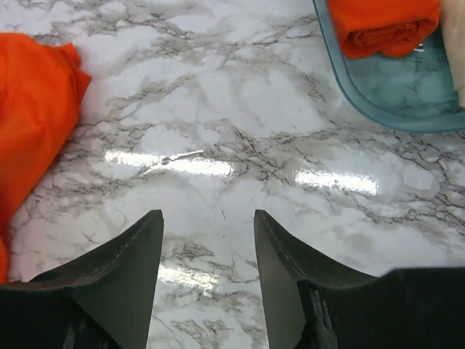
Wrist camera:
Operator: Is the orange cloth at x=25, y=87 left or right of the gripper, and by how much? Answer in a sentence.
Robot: The arm's lateral step to align the jaws with the orange cloth at x=25, y=87 is 24.7 cm left.
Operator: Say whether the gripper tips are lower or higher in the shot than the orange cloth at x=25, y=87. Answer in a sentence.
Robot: The gripper tips are lower in the shot.
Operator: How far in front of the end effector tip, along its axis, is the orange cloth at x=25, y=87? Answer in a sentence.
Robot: The fingertips would draw level with the orange cloth at x=25, y=87 after a forward move of 26.9 cm.
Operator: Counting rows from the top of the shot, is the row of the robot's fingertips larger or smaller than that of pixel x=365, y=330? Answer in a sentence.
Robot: The row number is smaller for the robot's fingertips.
